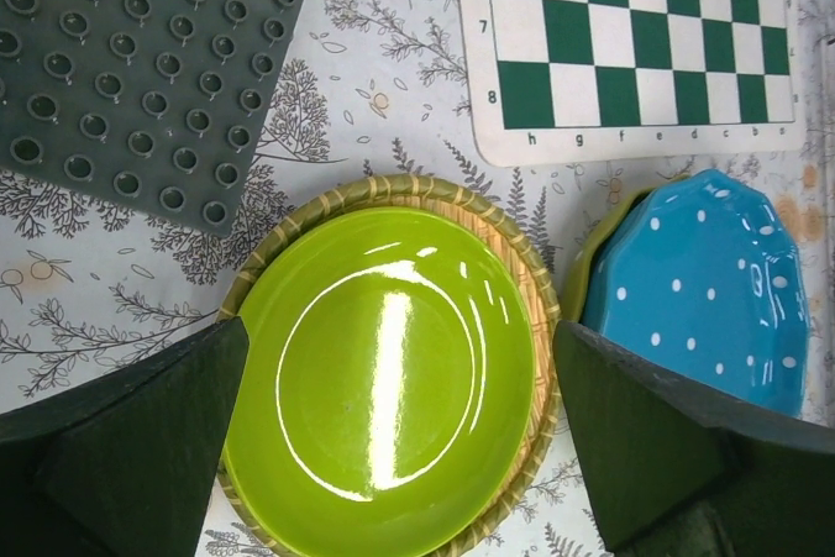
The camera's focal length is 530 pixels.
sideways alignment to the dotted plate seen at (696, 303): Right 17.9 cm.
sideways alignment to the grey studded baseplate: Left 11.1 cm.
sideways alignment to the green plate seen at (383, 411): Left 0.6 cm.
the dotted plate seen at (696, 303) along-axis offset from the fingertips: 10.6 cm.
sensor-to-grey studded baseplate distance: 18.8 cm.
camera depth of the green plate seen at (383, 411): 23.6 cm.
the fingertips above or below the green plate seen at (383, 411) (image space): Above.
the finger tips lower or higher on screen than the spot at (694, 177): Lower.
